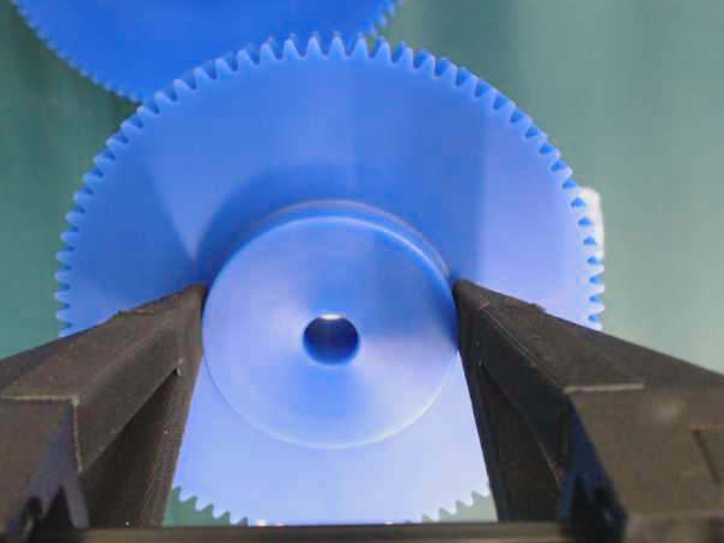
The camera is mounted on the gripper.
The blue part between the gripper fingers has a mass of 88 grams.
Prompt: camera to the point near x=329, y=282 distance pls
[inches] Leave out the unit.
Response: 5.9

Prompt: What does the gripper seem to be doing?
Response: It seems to be grasping a blue gear by its hub.

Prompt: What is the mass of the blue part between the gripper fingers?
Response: 88 grams

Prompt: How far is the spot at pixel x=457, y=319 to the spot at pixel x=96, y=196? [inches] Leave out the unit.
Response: 3.1

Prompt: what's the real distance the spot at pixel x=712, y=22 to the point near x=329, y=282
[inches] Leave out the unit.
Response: 8.6

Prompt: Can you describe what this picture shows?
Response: Two dark gripper fingers are on either side of the raised round hub of a blue toothed gear, with part of another blue toothed wheel behind it on a green surface.

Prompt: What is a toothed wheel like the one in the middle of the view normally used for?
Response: It is used to pass turning motion from one machine part to another.

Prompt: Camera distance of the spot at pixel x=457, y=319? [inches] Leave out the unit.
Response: 6.1

